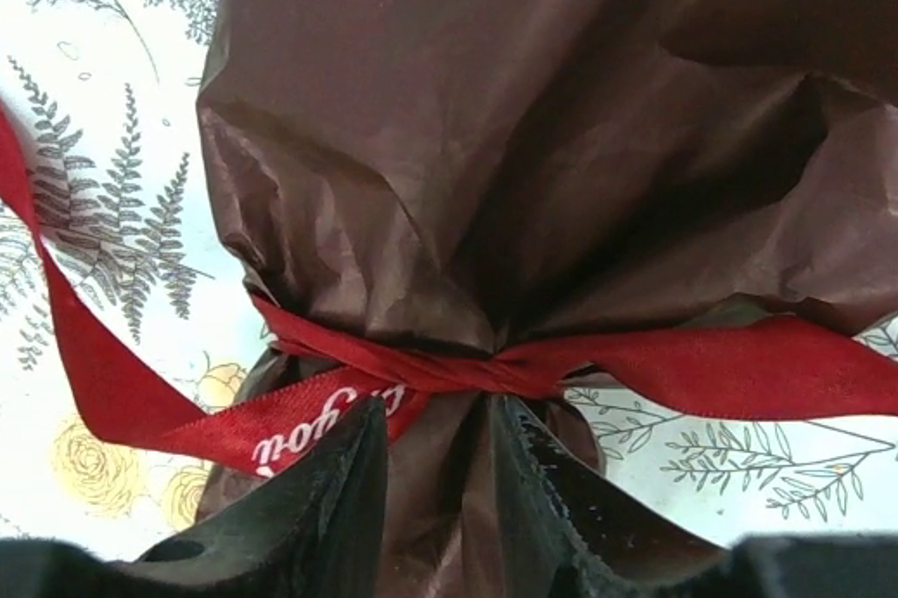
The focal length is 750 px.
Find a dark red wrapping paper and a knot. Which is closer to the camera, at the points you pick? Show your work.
Dark red wrapping paper: at (615, 114), depth ≈ 13.7 cm
Knot: at (436, 374), depth ≈ 15.8 cm
Compare the depths: 13.7 < 15.8
Closer: dark red wrapping paper
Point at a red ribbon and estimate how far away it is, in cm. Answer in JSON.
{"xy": [767, 372], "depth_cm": 14.9}
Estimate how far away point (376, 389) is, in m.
0.16
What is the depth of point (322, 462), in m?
0.11
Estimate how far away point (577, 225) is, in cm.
14.8
